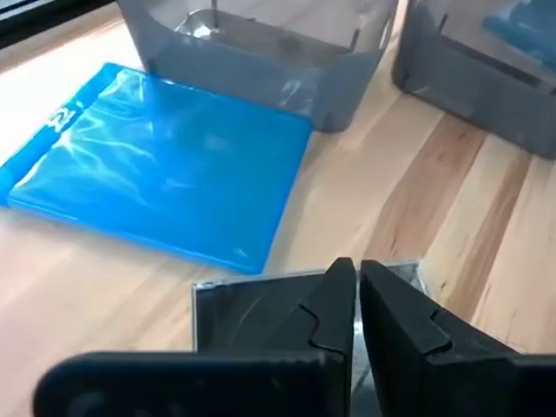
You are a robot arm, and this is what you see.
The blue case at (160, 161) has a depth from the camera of 10.0 in.
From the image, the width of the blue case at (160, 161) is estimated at 6.6 in.
